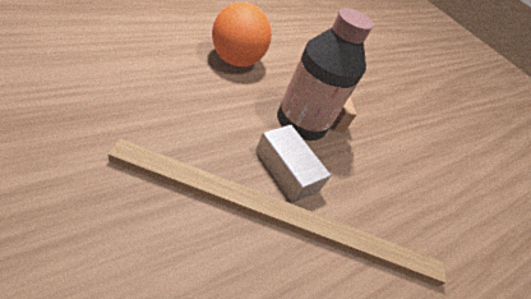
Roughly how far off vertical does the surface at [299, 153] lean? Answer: 90°
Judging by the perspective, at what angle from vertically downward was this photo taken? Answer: 44°
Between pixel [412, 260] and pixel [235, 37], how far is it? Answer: 264 millimetres
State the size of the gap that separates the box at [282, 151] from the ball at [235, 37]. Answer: 97 millimetres
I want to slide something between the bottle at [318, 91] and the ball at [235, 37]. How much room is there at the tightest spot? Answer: 51 millimetres
